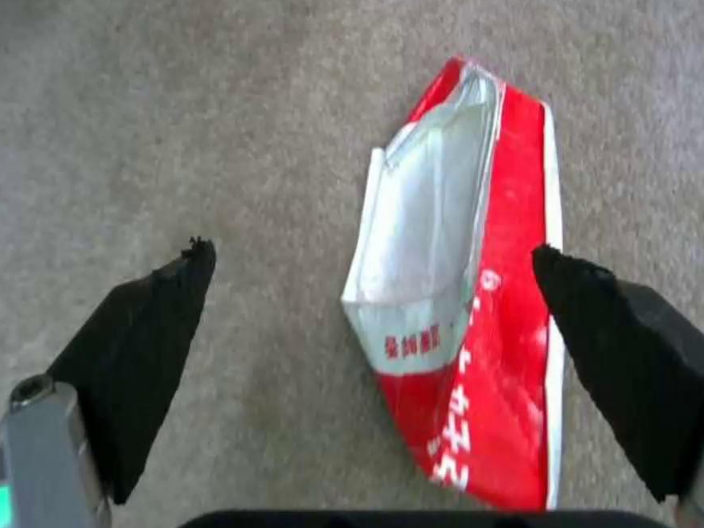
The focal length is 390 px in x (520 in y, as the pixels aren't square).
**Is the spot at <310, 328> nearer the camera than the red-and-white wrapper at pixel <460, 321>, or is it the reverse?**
The red-and-white wrapper at pixel <460, 321>, it seems.

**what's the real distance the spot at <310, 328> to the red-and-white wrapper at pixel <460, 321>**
It comes to 6.8 centimetres.

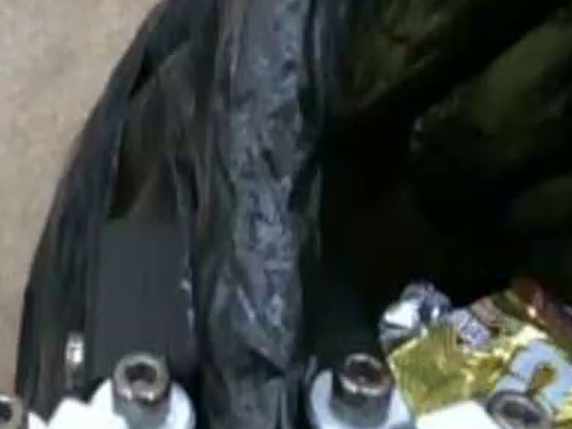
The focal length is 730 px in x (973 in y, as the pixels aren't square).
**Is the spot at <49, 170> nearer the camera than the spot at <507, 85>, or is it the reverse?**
The spot at <507, 85>, it seems.

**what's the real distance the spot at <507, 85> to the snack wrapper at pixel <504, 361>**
It comes to 7.3 centimetres.

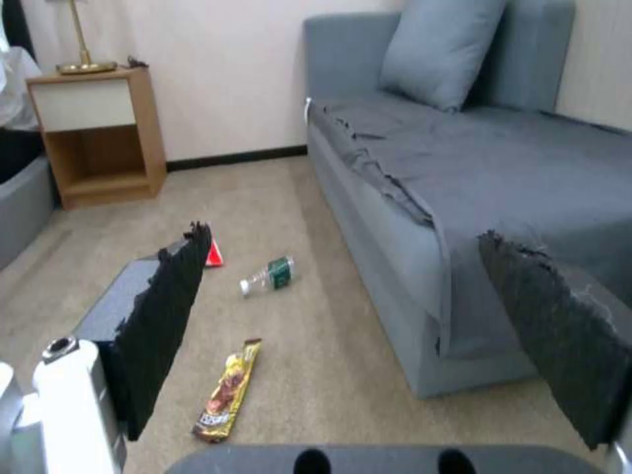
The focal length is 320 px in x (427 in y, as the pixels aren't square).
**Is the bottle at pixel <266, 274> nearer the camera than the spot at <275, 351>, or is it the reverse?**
The spot at <275, 351>, it seems.

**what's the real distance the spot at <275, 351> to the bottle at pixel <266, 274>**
It comes to 26.6 centimetres.

